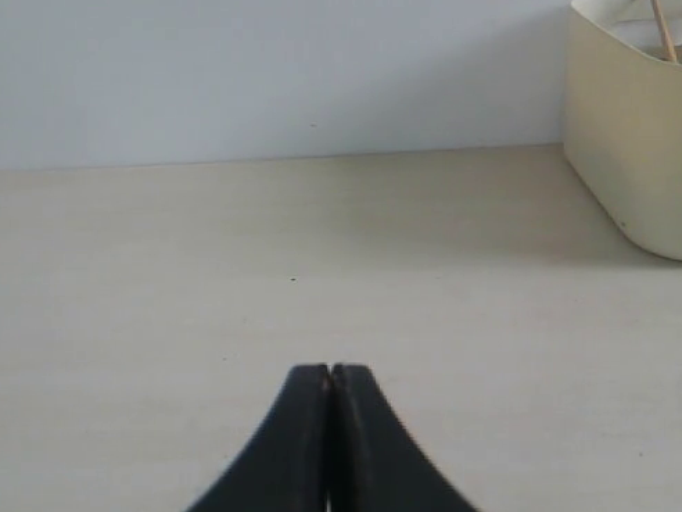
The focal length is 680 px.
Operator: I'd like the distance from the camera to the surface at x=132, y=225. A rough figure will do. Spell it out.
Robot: Six hundred seven millimetres
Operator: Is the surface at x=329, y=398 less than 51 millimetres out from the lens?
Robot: Nope
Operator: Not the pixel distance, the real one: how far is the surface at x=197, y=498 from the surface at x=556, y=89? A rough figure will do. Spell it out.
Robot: Five hundred nineteen millimetres
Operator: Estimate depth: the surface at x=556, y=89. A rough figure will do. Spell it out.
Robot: Six hundred seventy-six millimetres
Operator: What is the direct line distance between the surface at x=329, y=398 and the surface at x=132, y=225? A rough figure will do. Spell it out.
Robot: Five hundred forty millimetres
